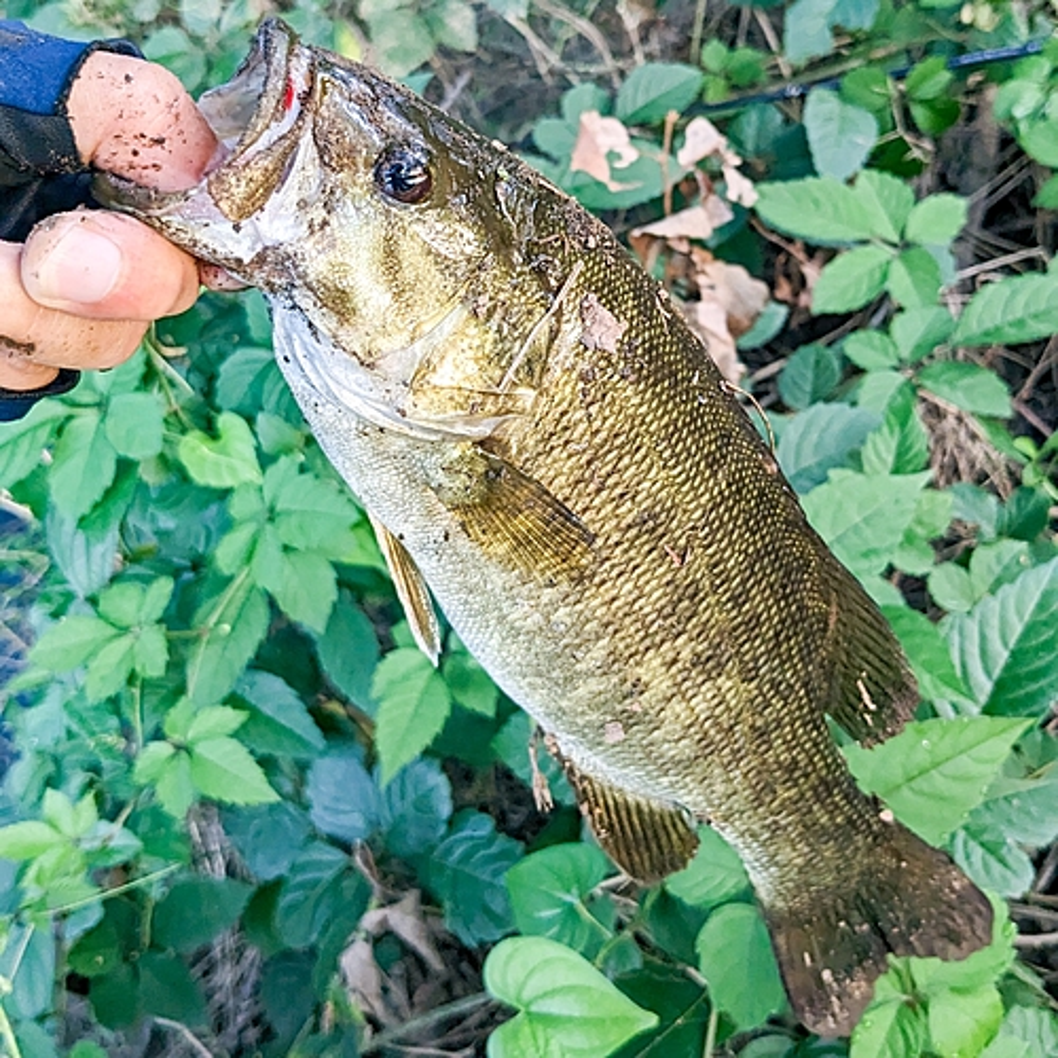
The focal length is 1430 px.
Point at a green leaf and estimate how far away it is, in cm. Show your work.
Location: (936, 769)
Edge pixels: (866, 792), (1027, 726)
Size in pixels = sqrt((1027 - 866)**2 + (792 - 726)**2) = 174 px
Real size ~ 4.5 cm
Depth = focal length * real size / size in pixels = 1430 * 4.5 / 174 = 37.0 cm
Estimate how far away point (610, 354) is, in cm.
36.1
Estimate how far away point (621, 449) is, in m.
0.362
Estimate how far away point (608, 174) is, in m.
0.536
